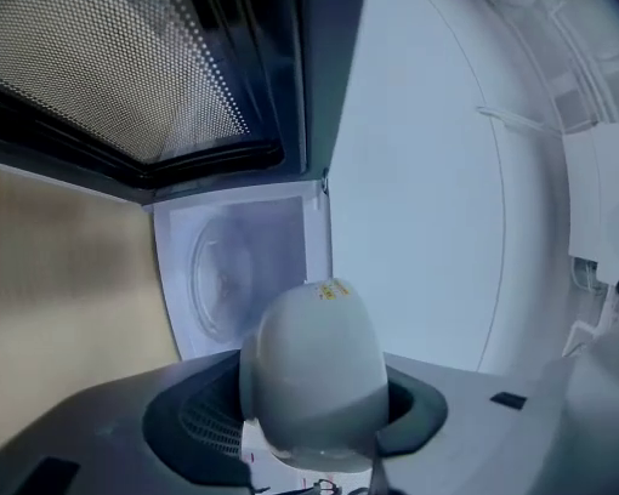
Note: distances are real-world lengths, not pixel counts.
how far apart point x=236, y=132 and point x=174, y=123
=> 4.4 cm
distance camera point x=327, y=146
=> 12.3 cm
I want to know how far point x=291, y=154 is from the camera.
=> 13.3 cm
